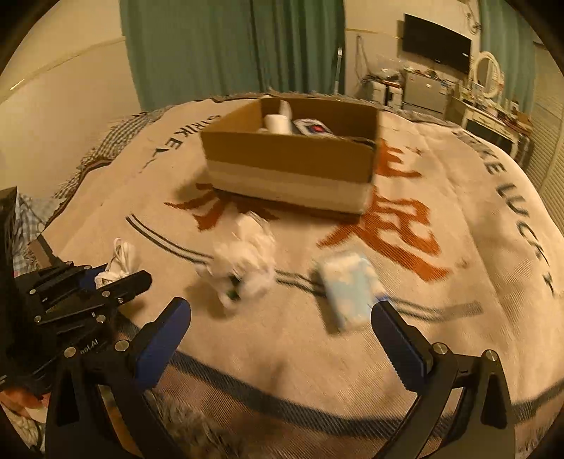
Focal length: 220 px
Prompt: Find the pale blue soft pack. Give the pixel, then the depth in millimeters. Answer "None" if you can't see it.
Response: (x=348, y=290), 183 mm

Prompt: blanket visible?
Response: yes

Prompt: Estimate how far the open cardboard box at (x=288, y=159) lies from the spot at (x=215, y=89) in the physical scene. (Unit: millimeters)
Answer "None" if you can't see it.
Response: 1612 mm

